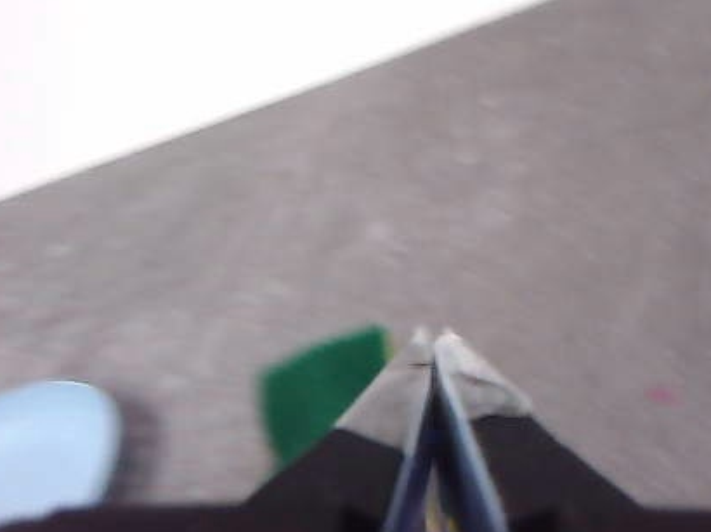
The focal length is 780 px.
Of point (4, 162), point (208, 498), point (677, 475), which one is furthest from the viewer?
point (4, 162)

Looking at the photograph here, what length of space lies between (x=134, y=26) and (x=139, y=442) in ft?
1.683

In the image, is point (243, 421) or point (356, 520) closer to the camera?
point (356, 520)

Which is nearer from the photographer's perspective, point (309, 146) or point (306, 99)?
point (309, 146)

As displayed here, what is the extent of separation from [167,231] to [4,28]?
0.343 meters

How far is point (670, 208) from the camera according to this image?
39.5cm

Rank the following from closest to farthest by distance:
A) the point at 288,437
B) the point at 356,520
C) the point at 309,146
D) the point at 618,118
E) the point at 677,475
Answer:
the point at 356,520, the point at 677,475, the point at 288,437, the point at 618,118, the point at 309,146

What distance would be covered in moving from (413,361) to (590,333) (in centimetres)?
25.4

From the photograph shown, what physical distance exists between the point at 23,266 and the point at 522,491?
0.743 meters

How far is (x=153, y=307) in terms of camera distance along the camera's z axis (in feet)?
1.866

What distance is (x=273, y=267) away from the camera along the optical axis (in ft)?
1.772

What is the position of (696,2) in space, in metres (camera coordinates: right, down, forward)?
(0.266, -0.206, 0.579)

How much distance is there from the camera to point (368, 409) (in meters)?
0.103

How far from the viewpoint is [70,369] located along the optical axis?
1.808ft

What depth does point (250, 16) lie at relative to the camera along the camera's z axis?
788 millimetres

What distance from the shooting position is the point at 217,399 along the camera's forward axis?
1.466 ft

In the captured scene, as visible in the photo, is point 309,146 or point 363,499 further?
point 309,146

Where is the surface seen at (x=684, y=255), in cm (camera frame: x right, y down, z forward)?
(15.8, -0.5, 36.4)

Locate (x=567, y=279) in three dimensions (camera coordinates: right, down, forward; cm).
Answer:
(10.8, 0.7, 39.0)

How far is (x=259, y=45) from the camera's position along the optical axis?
0.805 meters

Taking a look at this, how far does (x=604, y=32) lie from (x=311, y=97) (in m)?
0.311

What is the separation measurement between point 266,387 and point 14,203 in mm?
680

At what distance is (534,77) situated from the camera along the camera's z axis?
598mm
